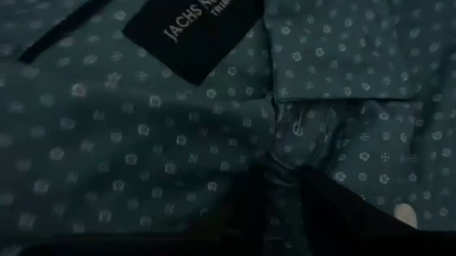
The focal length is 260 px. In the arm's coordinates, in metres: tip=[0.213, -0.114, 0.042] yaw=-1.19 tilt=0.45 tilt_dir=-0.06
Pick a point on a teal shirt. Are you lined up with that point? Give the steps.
Teal shirt: pixel (294, 141)
Going straight down, the gripper lands at: (286, 177)
Error right in the picture ~ 0.001 m
Error up in the picture ~ 0.014 m
Picture right, in the arm's axes = (cos(yaw), sin(yaw)) = (cos(-1.19), sin(-1.19)) = (0.372, -0.928)
Picture up, in the arm's axes = (-sin(yaw), cos(yaw)) = (0.928, 0.372)
Move = error right * picture right + error up * picture up = 0.001 * (0.372, -0.928) + 0.014 * (0.928, 0.372) = (0.013, 0.004) m
Goal = tip + move = (0.213, -0.114) + (0.013, 0.004) = (0.226, -0.110) m
Length of the move = sqrt(0.013**2 + 0.004**2) = 0.014 m
Lined up (within 0.02 m)? 0.014 < 0.02, so yes
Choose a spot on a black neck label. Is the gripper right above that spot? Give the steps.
Black neck label: pixel (194, 24)
Going straight down, the gripper lands at: (286, 177)
Error right in the picture ~ -0.037 m
Error up in the picture ~ 0.059 m
Picture right, in the arm's axes = (cos(yaw), sin(yaw)) = (cos(-1.19), sin(-1.19)) = (0.372, -0.928)
Picture up, in the arm's axes = (-sin(yaw), cos(yaw)) = (0.928, 0.372)
Move = error right * picture right + error up * picture up = -0.037 * (0.372, -0.928) + 0.059 * (0.928, 0.372) = (0.041, 0.056) m
Goal = tip + move = (0.213, -0.114) + (0.041, 0.056) = (0.254, -0.058) m
Length of the move = sqrt(0.041**2 + 0.056**2) = 0.069 m
Lined up (within 0.02 m)? 0.069 >= 0.02, so no
